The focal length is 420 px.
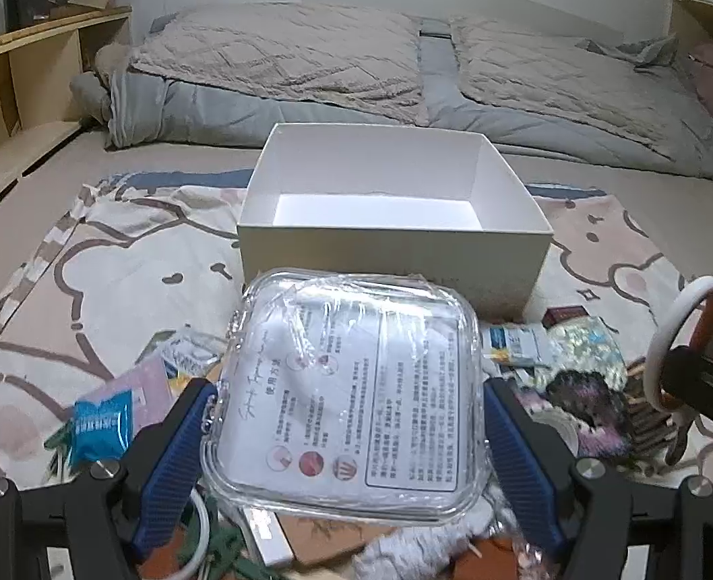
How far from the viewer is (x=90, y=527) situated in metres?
0.054

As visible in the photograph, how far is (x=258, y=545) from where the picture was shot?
0.706ft

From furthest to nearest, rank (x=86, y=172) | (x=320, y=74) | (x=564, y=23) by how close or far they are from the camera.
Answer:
(x=564, y=23), (x=320, y=74), (x=86, y=172)

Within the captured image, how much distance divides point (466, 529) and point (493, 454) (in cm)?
16.5

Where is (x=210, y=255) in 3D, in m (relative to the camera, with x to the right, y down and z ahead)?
(-0.186, -0.044, 0.504)

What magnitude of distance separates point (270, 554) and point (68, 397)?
232 millimetres

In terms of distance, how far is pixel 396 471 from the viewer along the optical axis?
0.319 ft

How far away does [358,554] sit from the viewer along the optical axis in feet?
0.778

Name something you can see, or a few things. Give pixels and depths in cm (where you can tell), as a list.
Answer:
- empty box [388, 247]: 37.5 cm
- clear square plastic container [354, 398]

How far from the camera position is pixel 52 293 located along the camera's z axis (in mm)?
388

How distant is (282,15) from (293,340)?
111.1cm

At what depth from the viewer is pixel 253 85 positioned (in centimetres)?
80.2

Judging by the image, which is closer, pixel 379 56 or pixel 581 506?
pixel 581 506

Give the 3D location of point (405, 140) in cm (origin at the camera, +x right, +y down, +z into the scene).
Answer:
(7.2, -21.5, 56.9)

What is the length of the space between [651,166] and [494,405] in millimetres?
1194

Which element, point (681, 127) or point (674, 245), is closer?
point (674, 245)

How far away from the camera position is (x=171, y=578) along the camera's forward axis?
0.190m

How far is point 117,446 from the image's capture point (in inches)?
10.09
